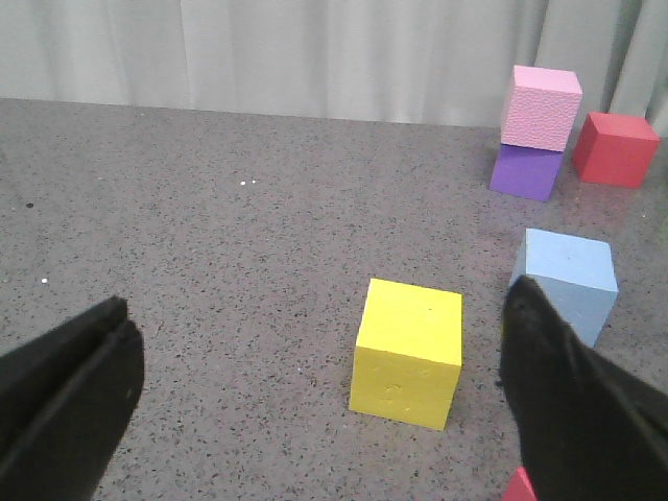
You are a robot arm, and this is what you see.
The distance from the camera to the spot at column 620, row 151 is 22in.
In this image, the depth of the spot at column 57, row 280 is roughly 16in.
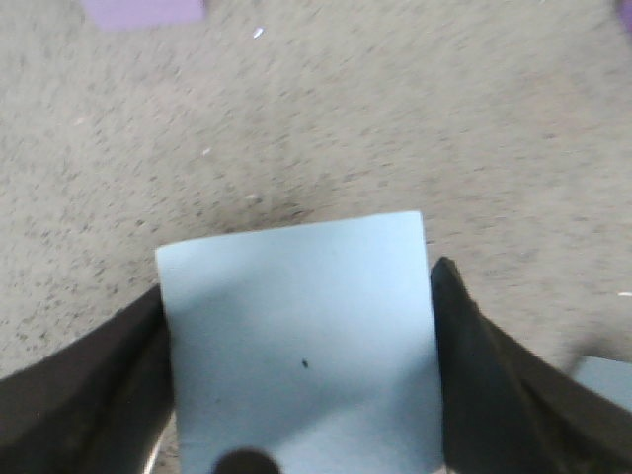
The distance from the camera to the spot at column 328, row 206 is 10in.
In this image, the depth of the spot at column 504, row 84 is roughly 11in.
